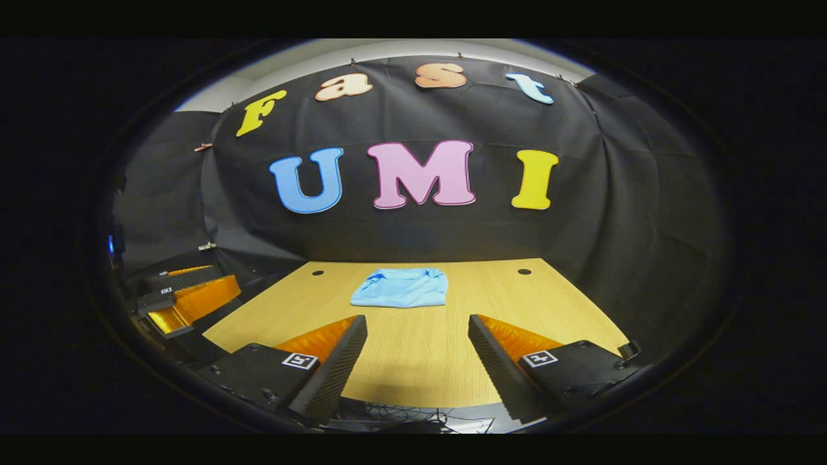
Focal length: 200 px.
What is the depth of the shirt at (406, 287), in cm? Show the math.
Real size ≈ 32.3 cm
Opposite edges: (357, 288), (447, 287)
Apparent size = √((447 - 357)² + (288 - 287)²) = 90 px
Distance = focal length · real size / apparent size = 200 · 32.3 / 90 = 71.8 cm
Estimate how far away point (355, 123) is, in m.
0.536
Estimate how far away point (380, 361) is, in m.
0.369
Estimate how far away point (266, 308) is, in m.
0.558
